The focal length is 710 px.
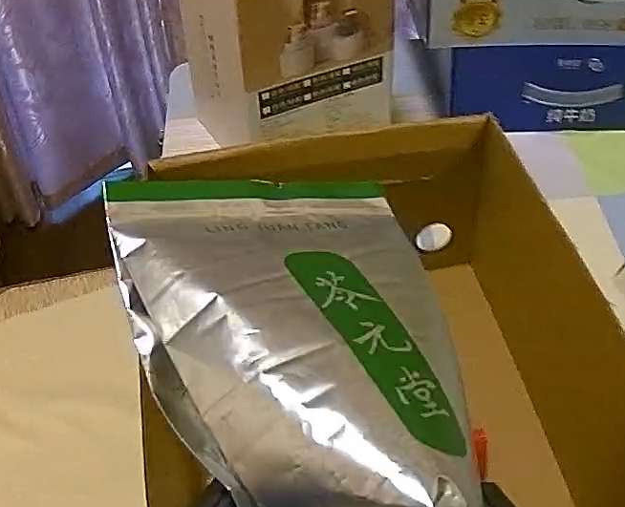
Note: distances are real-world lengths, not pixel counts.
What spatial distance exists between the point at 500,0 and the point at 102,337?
59.3cm

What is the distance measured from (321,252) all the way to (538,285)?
261 millimetres

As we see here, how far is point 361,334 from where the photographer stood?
0.468 ft

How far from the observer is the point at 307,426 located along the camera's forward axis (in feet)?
0.416

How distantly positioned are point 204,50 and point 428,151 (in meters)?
0.231

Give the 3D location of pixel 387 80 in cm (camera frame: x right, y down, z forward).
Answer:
(6.0, -14.4, 57.7)

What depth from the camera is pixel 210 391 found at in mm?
134

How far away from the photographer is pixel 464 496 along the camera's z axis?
0.122 m

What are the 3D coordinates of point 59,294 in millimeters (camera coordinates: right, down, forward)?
(-336, 49, 904)

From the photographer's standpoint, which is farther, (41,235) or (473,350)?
(41,235)

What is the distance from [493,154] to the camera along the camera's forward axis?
0.422 meters

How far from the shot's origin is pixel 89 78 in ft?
5.326

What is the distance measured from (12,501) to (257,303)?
2.208 feet

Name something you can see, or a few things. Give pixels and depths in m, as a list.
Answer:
- open cardboard box [563,295]: 0.356 m
- white carton [290,18]: 0.496 m
- silver foil pouch [305,362]: 0.134 m

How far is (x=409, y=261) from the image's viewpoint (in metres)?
0.172

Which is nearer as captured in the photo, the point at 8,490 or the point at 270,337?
the point at 270,337

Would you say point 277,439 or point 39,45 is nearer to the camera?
point 277,439

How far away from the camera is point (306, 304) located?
14.6 centimetres
